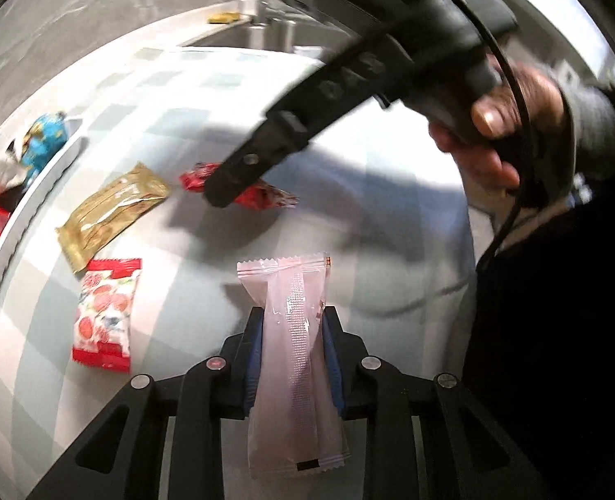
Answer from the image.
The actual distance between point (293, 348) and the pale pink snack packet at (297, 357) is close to 0.4 cm.
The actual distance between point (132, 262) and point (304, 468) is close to 15.6 cm.
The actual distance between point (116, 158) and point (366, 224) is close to 24.7 cm.
